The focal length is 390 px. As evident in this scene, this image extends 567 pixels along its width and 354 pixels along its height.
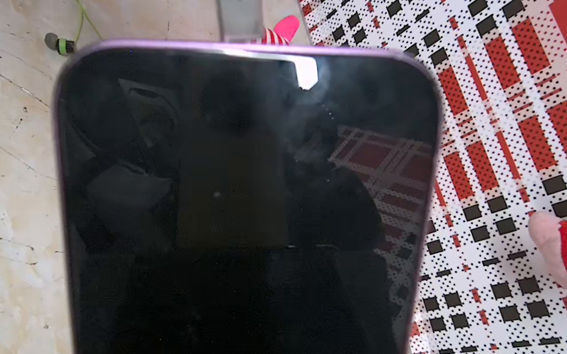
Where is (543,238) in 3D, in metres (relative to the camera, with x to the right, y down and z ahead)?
(0.280, 0.066, 0.463)

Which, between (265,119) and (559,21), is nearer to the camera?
(265,119)

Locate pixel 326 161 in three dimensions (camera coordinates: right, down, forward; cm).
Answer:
(0.8, -0.2, 7.9)

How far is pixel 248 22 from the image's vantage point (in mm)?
71

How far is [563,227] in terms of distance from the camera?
45.2 cm

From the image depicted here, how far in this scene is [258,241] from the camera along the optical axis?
8.0cm

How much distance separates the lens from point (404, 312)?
3.35 inches

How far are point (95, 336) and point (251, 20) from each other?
6.6cm

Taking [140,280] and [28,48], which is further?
[28,48]

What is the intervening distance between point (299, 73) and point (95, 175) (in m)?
0.04

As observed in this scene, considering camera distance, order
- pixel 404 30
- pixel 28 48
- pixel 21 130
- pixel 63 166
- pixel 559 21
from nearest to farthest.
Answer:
1. pixel 63 166
2. pixel 21 130
3. pixel 28 48
4. pixel 559 21
5. pixel 404 30

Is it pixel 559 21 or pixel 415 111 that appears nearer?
pixel 415 111

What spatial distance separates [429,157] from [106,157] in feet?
0.21

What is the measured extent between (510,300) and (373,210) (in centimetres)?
59.5

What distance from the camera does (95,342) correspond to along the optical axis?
0.248 ft

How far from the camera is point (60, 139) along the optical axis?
7.0 centimetres

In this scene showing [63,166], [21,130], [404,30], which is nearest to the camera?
[63,166]

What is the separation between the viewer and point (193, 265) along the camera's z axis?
7.8cm

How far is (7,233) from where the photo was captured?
25.3 centimetres

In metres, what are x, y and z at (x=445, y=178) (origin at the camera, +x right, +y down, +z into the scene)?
(0.244, 0.007, 0.641)

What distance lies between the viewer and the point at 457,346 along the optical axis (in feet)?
2.01

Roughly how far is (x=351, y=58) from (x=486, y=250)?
1.985 ft
